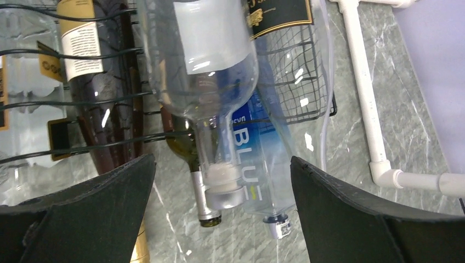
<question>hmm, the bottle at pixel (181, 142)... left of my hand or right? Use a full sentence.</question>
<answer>Relative to my fingers, the bottle at pixel (181, 142) is on my left.</answer>
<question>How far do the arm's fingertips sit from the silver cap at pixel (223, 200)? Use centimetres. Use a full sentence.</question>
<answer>From the fingertips, the distance to the silver cap at pixel (223, 200) comes to 4.6 centimeters.</answer>
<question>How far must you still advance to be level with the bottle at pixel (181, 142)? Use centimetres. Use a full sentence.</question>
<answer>Counting only the direction the gripper points, the bottle at pixel (181, 142) is ahead of the jaw tips by 8.4 centimeters.</answer>
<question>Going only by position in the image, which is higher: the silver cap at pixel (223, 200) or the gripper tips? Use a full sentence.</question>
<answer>In the image, the gripper tips appear higher than the silver cap at pixel (223, 200).</answer>
